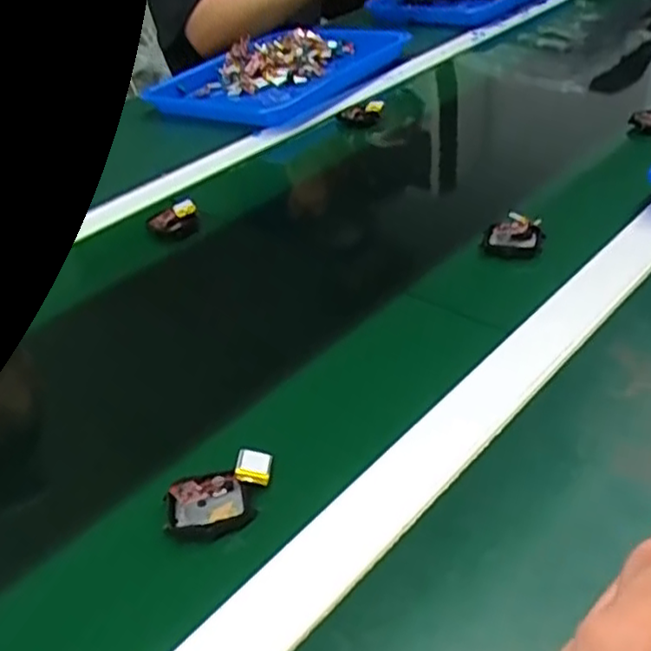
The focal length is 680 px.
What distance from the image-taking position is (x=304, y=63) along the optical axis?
37.60 inches

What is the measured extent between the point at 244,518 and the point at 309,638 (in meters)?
0.079

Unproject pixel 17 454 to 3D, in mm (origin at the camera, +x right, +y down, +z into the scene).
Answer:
(-457, 192, 1019)

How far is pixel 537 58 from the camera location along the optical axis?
4.430ft

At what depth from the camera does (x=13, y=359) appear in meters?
1.013

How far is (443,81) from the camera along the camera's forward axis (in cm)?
192.8

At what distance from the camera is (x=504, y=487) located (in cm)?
35.5

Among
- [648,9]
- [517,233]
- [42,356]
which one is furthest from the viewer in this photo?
[648,9]

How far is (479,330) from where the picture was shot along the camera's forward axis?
1.550 feet

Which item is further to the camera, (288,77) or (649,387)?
(288,77)

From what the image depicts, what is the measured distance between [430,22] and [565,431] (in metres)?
0.891

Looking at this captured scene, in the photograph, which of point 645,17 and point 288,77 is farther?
point 645,17

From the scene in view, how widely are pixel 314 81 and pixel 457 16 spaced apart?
28.7 cm

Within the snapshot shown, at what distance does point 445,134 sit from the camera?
2.229 meters

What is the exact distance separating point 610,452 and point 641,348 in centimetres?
9.5

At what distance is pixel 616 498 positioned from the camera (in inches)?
13.59

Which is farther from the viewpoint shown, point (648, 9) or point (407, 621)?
point (648, 9)

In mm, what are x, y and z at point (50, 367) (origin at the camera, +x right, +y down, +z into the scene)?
(-418, 65, 1045)

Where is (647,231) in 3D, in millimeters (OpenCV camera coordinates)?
(254, -75, 539)

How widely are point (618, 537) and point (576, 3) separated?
1.138 metres

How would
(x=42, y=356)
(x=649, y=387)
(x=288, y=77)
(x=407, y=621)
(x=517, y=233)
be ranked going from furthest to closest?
1. (x=42, y=356)
2. (x=288, y=77)
3. (x=517, y=233)
4. (x=649, y=387)
5. (x=407, y=621)

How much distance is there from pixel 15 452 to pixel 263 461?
773mm

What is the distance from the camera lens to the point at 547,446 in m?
0.372
